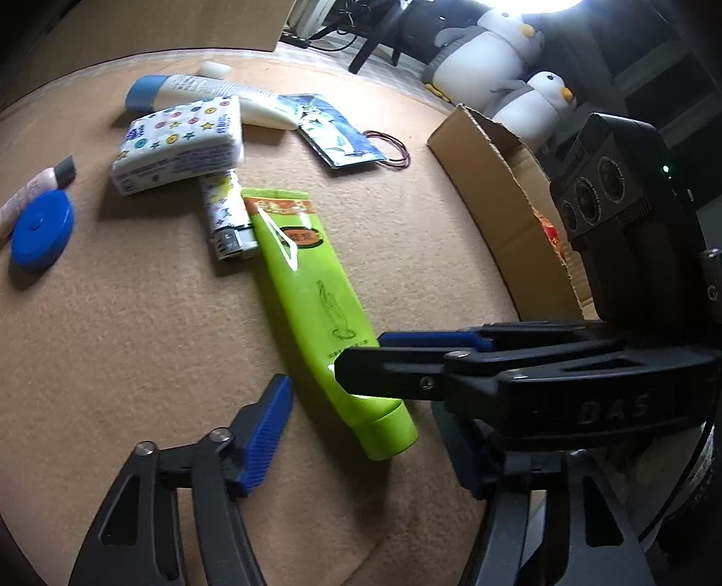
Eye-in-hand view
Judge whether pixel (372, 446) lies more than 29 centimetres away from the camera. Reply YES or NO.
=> NO.
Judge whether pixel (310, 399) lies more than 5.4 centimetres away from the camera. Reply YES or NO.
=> YES.
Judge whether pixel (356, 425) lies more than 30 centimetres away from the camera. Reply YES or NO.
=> NO.
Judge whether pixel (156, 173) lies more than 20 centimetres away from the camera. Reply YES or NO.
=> NO.
